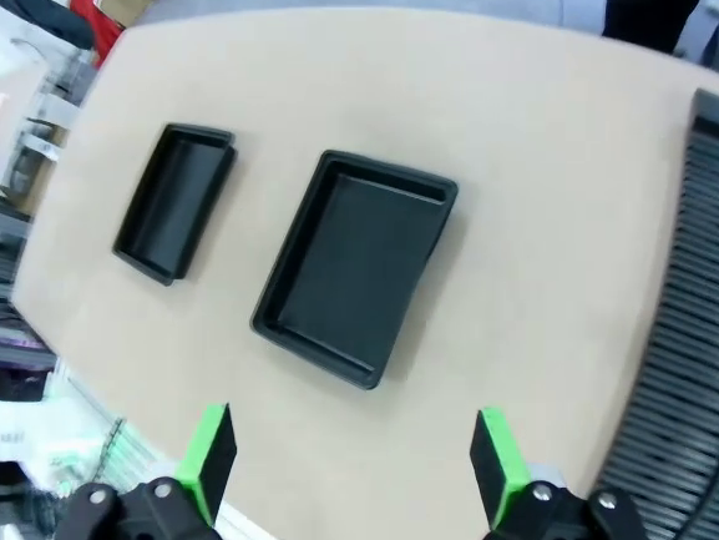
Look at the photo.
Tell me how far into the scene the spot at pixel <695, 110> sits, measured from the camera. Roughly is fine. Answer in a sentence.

The depth of the spot at pixel <695, 110> is 11 inches.

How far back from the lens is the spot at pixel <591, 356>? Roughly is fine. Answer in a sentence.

The photo places the spot at pixel <591, 356> at a depth of 13 inches.

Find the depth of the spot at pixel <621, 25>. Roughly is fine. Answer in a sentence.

The camera depth at the spot at pixel <621, 25> is 36 inches.

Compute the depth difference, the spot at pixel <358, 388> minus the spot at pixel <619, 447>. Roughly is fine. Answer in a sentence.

With the spot at pixel <619, 447> set to zero depth, the spot at pixel <358, 388> sits at 5 inches.

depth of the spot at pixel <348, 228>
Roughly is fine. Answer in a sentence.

By my estimate, the spot at pixel <348, 228> is 17 inches from the camera.

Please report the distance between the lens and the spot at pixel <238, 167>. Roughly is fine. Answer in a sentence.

The range from the camera to the spot at pixel <238, 167> is 20 inches.

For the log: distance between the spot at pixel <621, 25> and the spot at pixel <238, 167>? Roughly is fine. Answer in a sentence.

The straight-line distance between the spot at pixel <621, 25> and the spot at pixel <238, 167> is 43 inches.

